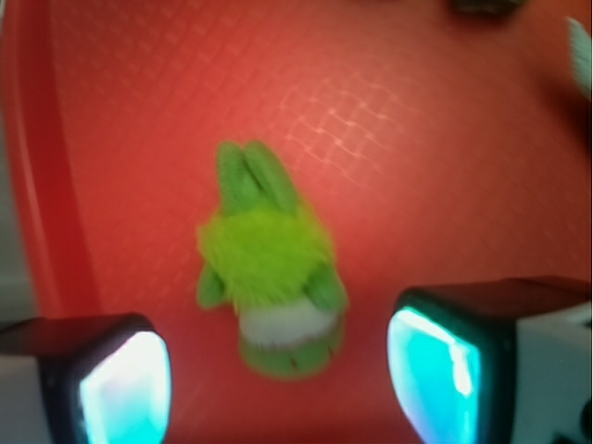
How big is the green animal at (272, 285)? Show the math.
Actual size ≈ 6.7 cm
Edges: (271, 376), (275, 154)
Apparent size = √((275 − 271)² + (376 − 154)²) = 222 px
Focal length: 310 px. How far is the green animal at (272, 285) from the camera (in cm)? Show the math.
Depth = focal length × actual size / apparent size = 310 × 6.7 / 222 = 9.4 cm
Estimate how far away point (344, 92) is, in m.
0.11
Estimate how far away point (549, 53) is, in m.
0.10
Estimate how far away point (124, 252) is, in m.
0.12
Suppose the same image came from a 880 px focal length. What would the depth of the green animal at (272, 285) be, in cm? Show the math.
Depth = focal length × actual size / apparent size = 880 × 6.7 / 222 = 26.6 cm
